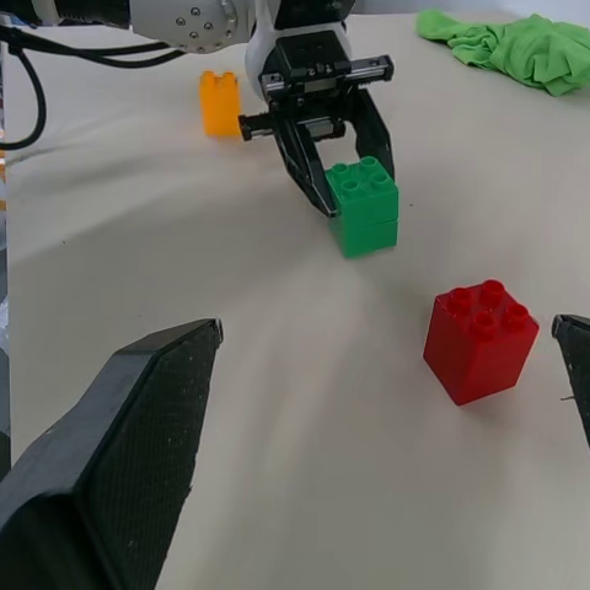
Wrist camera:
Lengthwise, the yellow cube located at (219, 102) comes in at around 4.6 centimeters.
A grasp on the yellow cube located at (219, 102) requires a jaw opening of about 3.0 centimeters.
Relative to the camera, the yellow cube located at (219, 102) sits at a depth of 37.3 centimeters.
